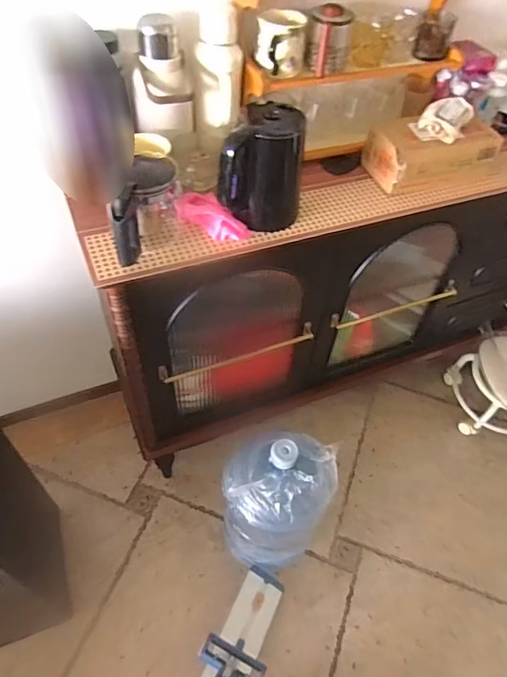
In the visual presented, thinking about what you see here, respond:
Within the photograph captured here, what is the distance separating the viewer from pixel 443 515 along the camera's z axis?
138.2 centimetres

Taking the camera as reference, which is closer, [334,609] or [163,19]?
[163,19]

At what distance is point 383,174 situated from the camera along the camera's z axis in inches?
35.92

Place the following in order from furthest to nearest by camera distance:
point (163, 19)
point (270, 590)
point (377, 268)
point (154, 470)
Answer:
point (377, 268), point (154, 470), point (270, 590), point (163, 19)

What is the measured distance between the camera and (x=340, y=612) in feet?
3.79

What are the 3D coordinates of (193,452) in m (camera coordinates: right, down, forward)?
(-0.173, 0.328, 1.366)

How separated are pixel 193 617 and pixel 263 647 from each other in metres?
0.18

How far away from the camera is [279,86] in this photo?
0.86 meters

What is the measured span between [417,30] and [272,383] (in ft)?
2.77

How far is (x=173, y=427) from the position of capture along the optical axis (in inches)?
48.94

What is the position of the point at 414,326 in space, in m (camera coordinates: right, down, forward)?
(0.476, -0.035, 1.398)

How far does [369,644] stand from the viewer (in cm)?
110.1

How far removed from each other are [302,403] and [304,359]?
0.28 metres

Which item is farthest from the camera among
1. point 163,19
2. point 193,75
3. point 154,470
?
point 154,470

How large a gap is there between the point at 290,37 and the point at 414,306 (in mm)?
799

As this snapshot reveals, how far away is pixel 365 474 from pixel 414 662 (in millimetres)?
485

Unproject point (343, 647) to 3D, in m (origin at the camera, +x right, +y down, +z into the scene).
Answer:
(0.210, 0.726, 1.103)

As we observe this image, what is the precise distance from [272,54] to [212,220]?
0.30 metres

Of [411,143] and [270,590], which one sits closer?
[411,143]

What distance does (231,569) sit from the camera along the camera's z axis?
122.2 cm

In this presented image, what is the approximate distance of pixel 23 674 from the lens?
1.04 m

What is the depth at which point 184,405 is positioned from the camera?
120.6 centimetres

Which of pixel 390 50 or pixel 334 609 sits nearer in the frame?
pixel 390 50
